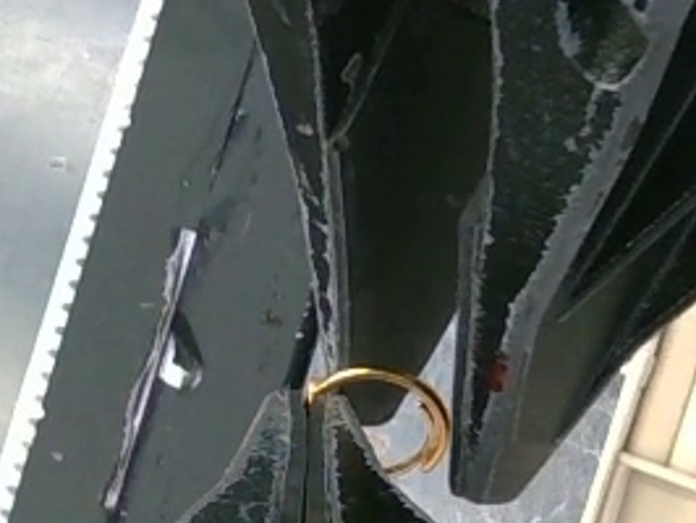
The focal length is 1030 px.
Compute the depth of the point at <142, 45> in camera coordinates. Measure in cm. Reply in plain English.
The point at <142, 45> is at a depth of 48.1cm.
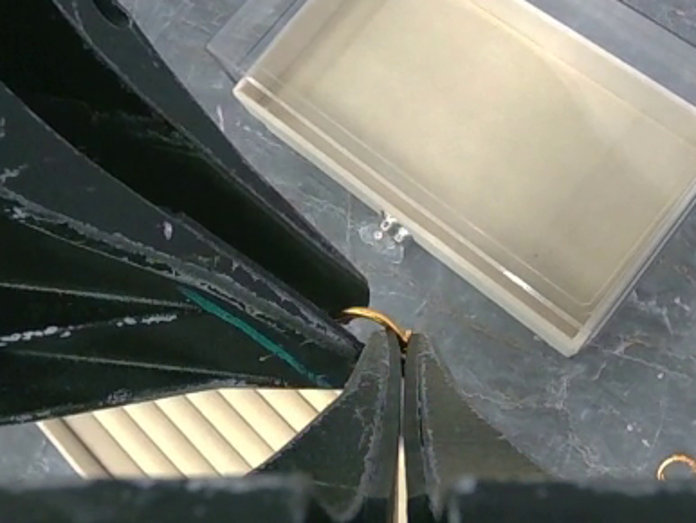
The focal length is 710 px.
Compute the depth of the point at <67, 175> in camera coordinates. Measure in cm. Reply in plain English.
The point at <67, 175> is at a depth of 10.8cm.
